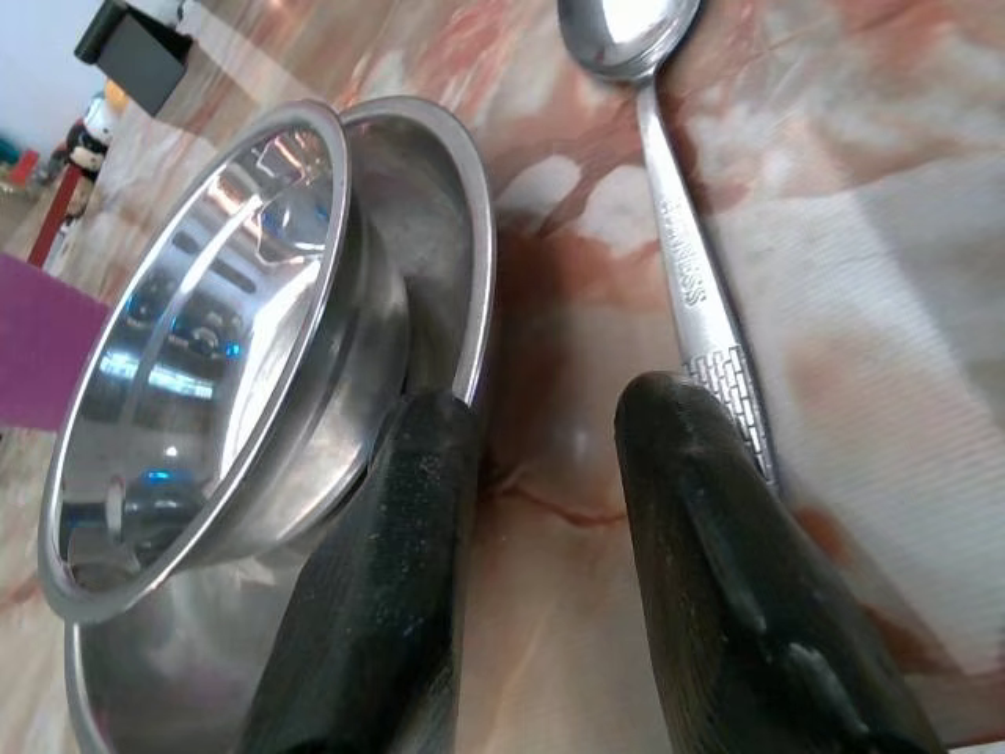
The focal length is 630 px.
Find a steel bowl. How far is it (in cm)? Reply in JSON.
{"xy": [253, 338], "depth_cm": 21.7}
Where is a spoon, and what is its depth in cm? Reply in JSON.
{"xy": [619, 40], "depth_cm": 15.6}
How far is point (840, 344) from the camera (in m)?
0.105
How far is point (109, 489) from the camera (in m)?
0.194
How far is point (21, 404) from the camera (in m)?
0.257
